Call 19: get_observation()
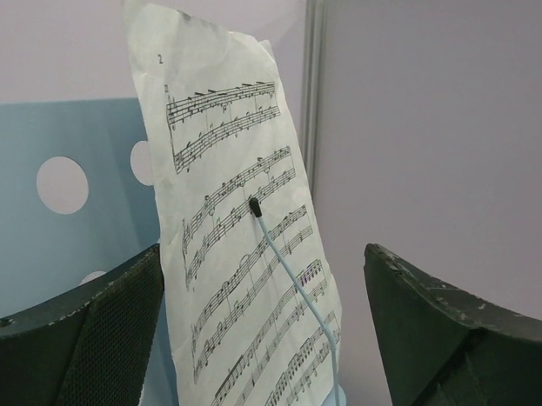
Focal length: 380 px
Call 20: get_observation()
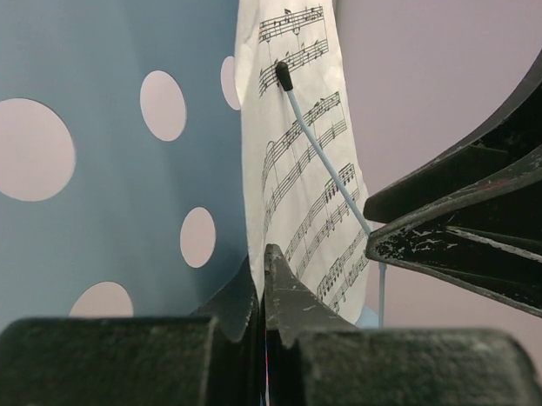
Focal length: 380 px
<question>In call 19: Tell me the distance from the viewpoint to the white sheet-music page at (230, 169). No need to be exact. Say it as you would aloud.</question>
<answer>nine inches</answer>
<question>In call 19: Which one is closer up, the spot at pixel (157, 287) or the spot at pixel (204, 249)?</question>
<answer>the spot at pixel (157, 287)</answer>
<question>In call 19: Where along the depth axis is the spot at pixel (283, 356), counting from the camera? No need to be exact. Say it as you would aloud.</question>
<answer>eleven inches</answer>
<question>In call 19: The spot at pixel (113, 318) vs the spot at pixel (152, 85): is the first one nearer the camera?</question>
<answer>yes</answer>
